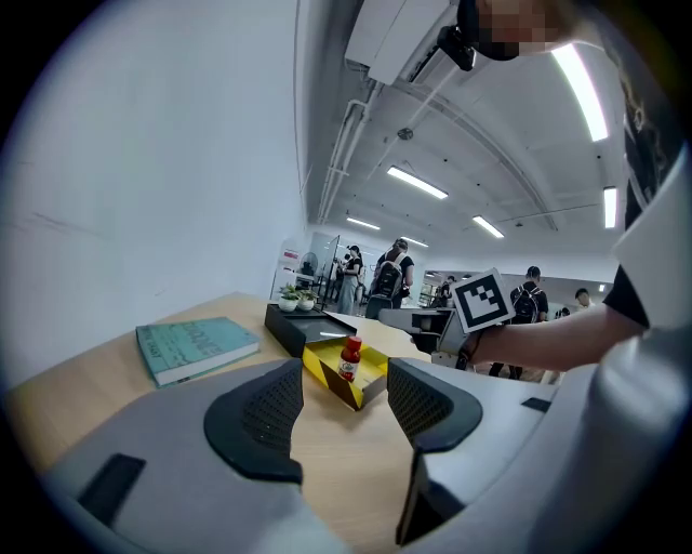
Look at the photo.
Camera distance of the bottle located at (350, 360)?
1.1 feet
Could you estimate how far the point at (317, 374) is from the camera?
1.1 feet
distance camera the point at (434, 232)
17.7 feet
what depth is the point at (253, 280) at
4.2 feet
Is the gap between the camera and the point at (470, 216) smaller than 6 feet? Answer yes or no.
no
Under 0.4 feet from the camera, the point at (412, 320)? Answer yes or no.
no
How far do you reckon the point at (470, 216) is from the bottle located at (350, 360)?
19.1 feet
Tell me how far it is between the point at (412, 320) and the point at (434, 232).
20.6 feet
